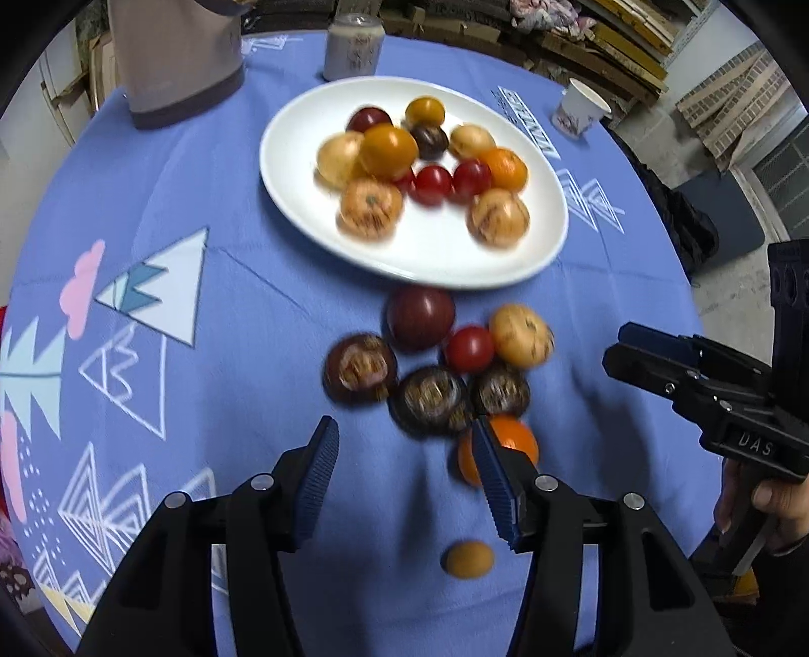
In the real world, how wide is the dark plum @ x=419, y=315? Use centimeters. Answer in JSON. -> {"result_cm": 4.0}
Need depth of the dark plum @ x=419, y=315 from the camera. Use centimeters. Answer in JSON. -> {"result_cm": 16.6}
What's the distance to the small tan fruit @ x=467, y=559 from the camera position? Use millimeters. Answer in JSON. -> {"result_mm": 147}
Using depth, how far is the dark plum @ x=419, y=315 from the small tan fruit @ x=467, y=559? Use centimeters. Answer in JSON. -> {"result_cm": 14.4}
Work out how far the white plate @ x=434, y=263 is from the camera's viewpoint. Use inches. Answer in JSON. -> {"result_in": 8.1}
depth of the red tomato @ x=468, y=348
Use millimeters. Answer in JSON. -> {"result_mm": 178}
